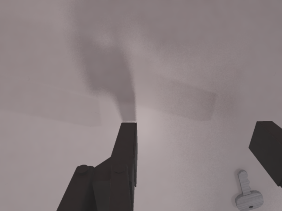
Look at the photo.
> Estimate the distance that separates the key at (x=247, y=195) and the spot at pixel (x=163, y=140). Report lengths in mm. Answer in JSON.
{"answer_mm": 102}
> Quick check: how far is the spot at pixel (x=35, y=13) from the spot at pixel (x=86, y=121) (mm)? Answer in JSON.
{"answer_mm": 70}
> Say how far the spot at pixel (x=244, y=194) is from the spot at pixel (x=15, y=201). Report lengths in mm. Answer in JSON.
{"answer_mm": 206}
